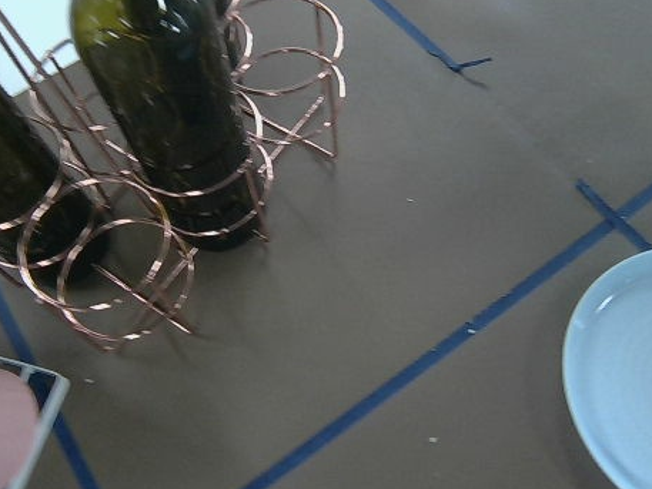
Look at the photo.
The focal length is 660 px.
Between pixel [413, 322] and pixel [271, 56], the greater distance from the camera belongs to pixel [271, 56].
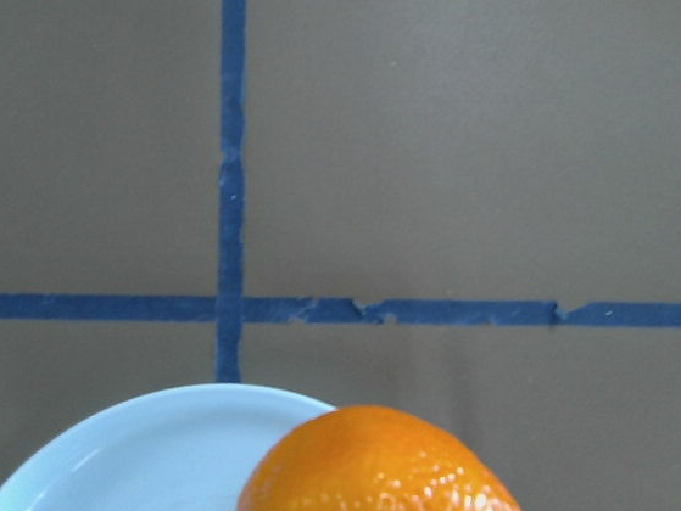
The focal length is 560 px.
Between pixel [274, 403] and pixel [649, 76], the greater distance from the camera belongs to pixel [649, 76].
